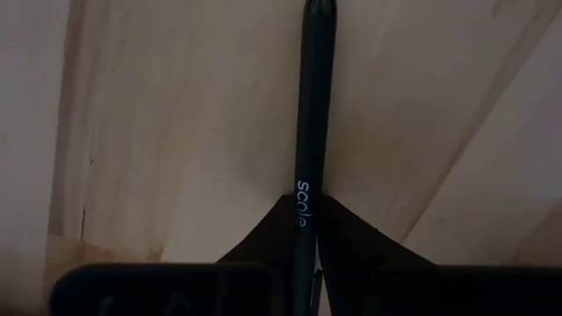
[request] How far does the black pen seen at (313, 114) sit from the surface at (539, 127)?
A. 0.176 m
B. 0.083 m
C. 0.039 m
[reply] B. 0.083 m
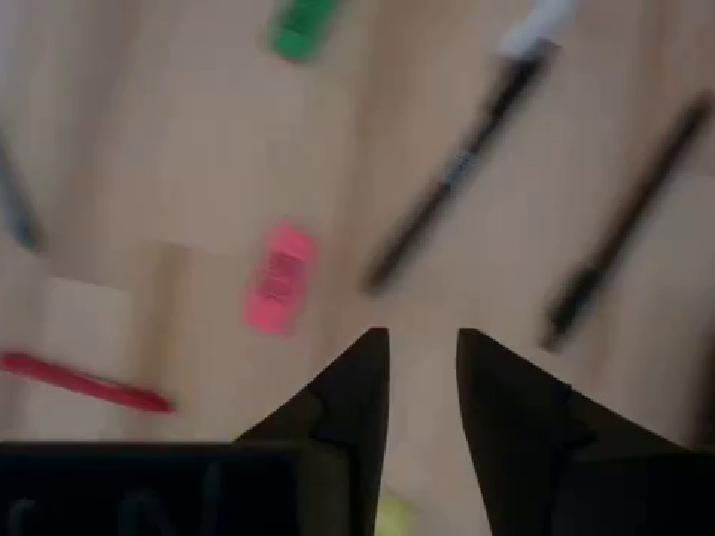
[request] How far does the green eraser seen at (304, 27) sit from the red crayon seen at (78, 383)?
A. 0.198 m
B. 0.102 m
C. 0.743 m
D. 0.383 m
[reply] A. 0.198 m
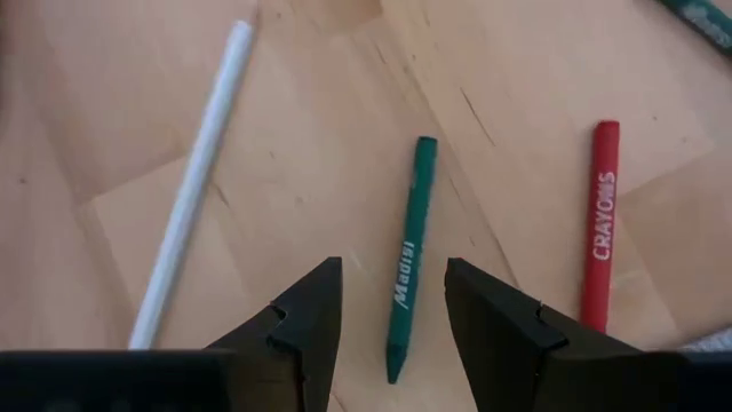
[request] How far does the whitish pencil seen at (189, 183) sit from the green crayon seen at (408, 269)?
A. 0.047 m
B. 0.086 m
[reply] B. 0.086 m
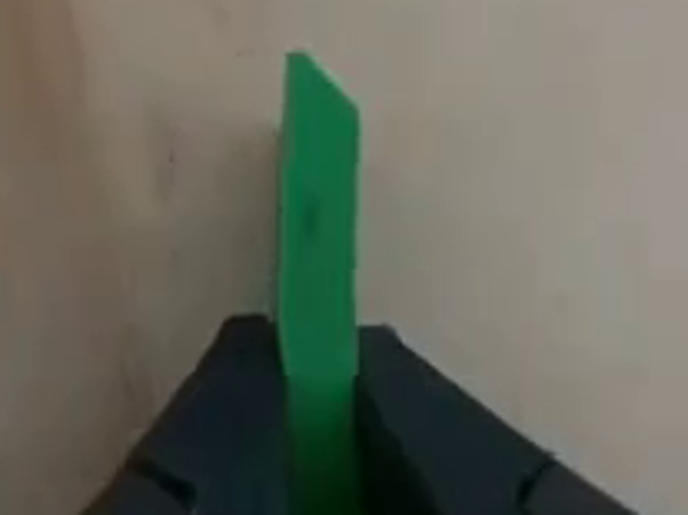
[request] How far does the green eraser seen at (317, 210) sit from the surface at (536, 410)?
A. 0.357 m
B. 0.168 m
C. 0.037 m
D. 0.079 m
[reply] C. 0.037 m
